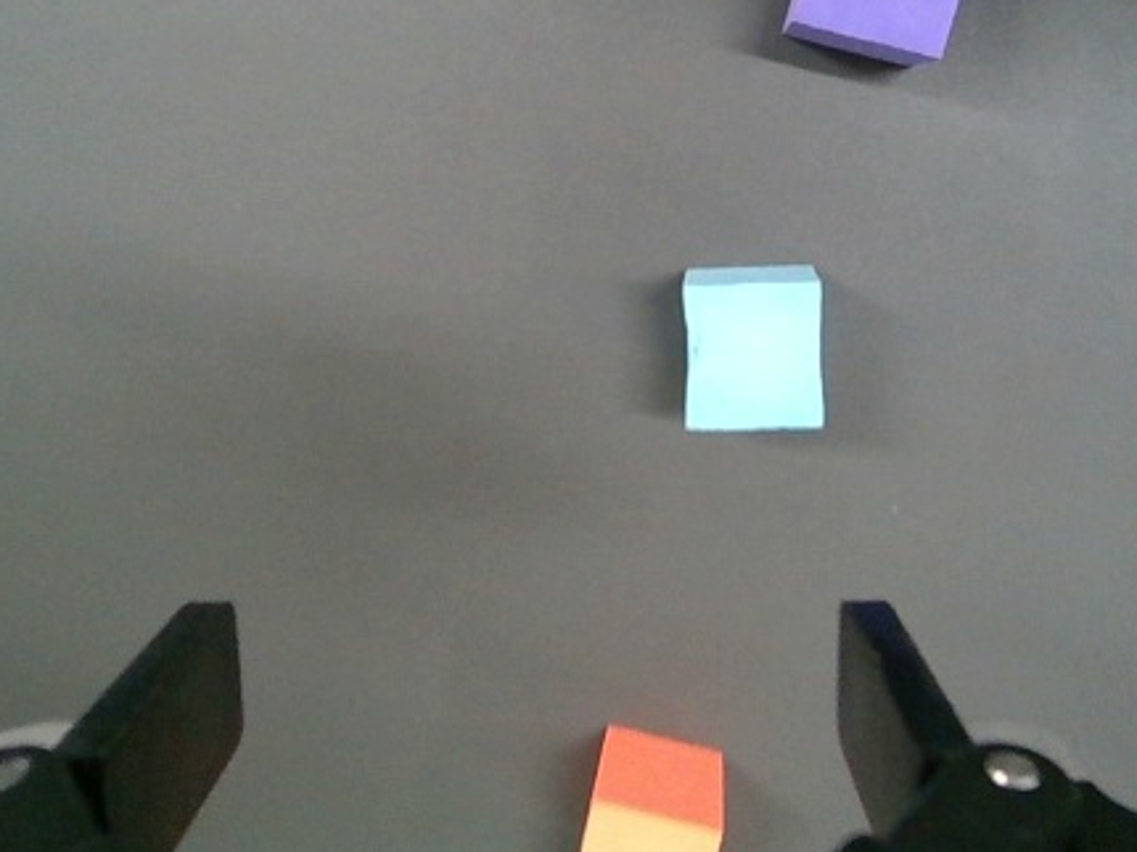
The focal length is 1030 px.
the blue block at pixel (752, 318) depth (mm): 463
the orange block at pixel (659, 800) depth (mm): 471
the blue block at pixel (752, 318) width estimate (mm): 58
